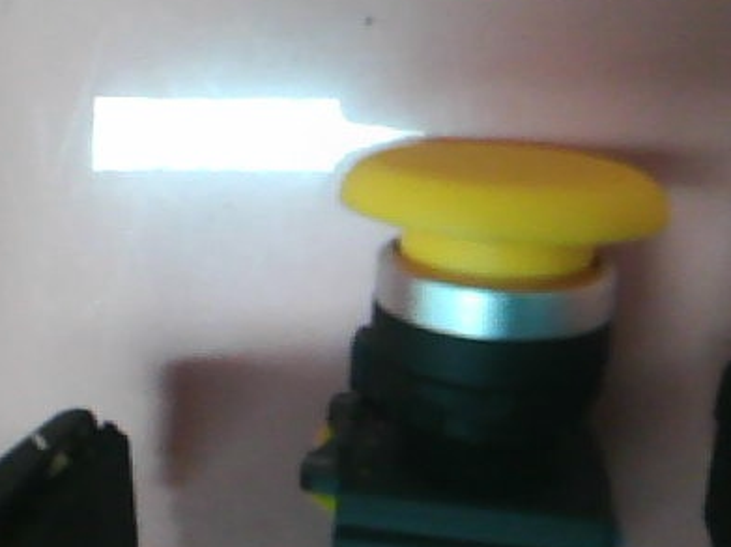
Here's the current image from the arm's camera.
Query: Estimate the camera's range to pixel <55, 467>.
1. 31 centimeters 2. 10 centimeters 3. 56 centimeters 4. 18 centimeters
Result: 2.
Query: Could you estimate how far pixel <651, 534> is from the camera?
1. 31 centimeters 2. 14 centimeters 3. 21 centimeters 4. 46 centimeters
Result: 2.
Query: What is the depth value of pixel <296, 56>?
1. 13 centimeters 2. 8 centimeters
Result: 1.
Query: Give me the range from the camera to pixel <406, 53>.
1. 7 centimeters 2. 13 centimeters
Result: 2.
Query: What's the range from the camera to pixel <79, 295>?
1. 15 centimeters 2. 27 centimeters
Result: 1.
